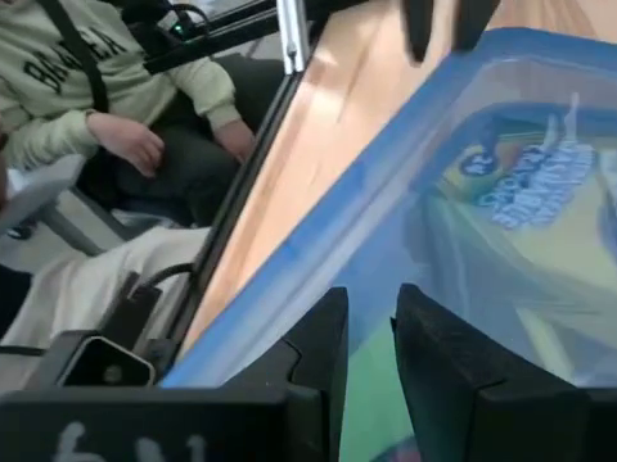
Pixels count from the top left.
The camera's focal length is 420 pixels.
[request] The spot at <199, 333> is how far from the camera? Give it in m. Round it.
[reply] 0.24m
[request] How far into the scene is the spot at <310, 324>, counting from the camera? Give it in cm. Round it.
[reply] 8cm
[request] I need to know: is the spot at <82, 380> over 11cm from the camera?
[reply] yes
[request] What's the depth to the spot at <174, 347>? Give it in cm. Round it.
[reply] 25cm
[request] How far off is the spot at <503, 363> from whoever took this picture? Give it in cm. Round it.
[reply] 6cm
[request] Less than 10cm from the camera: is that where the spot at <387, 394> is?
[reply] no
